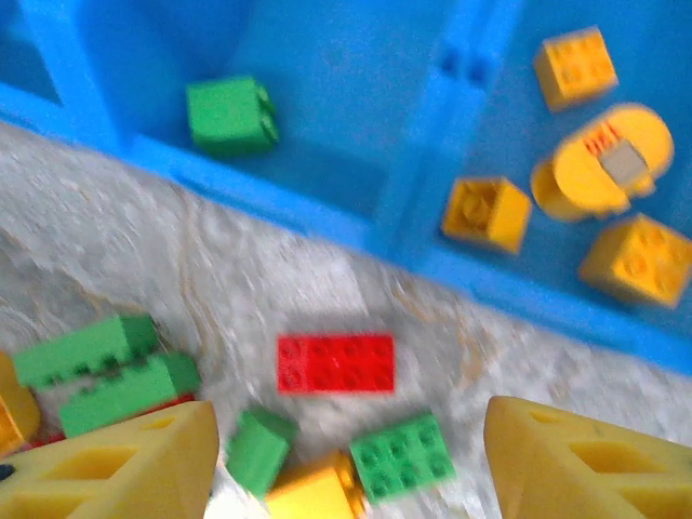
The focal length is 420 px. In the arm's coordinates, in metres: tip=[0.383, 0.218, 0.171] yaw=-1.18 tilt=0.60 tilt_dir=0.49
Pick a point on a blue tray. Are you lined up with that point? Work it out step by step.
Blue tray: pixel (416, 205)
Going straight down, the gripper lands at: (367, 365)
Offset right in the image: about 0.023 m
Offset up in the image: about 0.066 m
Image right, in the arm's axes = (cos(yaw), sin(yaw)) = (cos(-1.18), sin(-1.18)) = (0.381, -0.925)
Image up, in the arm's axes = (-sin(yaw), cos(yaw)) = (0.925, 0.381)
Move = offset right * image right + offset up * image up = 0.023 * (0.381, -0.925) + 0.066 * (0.925, 0.381) = (0.070, 0.004) m
Target = tip + move = (0.383, 0.218) + (0.070, 0.004) = (0.453, 0.222) m
Length of the move = sqrt(0.070^2 + 0.004^2) = 0.070 m
Lined up (within 0.02 m)? 0.070 >= 0.02, so no
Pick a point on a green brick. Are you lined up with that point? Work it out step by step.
Green brick: pixel (229, 114)
Going straight down, the gripper lands at: (367, 365)
Offset right in the image: about -0.070 m
Offset up in the image: about 0.135 m
Image right, in the arm's axes = (cos(yaw), sin(yaw)) = (cos(-1.18), sin(-1.18)) = (0.381, -0.925)
Image up, in the arm's axes = (-sin(yaw), cos(yaw)) = (0.925, 0.381)
Move = offset right * image right + offset up * image up = -0.070 * (0.381, -0.925) + 0.135 * (0.925, 0.381) = (0.098, 0.116) m
Target = tip + move = (0.383, 0.218) + (0.098, 0.116) = (0.481, 0.334) m
Length of the move = sqrt(0.098^2 + 0.116^2) = 0.152 m
Lined up (within 0.02 m)? 0.152 >= 0.02, so no
